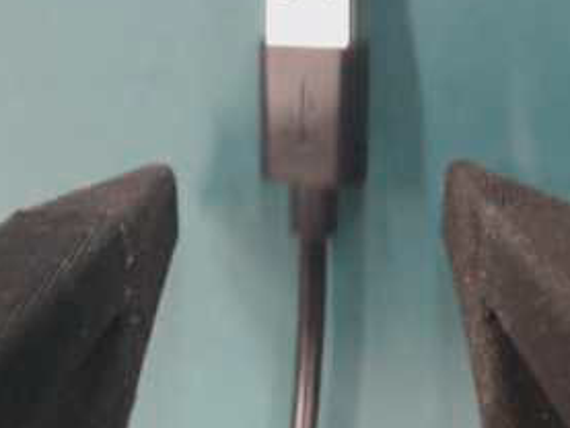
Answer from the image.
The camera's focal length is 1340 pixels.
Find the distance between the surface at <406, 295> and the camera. Approximately 0.167 metres.
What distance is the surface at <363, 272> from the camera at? Approximately 0.167 metres.
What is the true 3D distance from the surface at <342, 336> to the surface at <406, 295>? Approximately 0.010 metres.
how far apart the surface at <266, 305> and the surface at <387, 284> Approximately 0.016 metres.
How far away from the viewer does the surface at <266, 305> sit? Approximately 0.170 metres.
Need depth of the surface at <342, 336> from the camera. Approximately 0.169 metres.
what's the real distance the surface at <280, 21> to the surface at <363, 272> Approximately 0.036 metres.
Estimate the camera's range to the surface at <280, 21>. Approximately 0.149 metres.
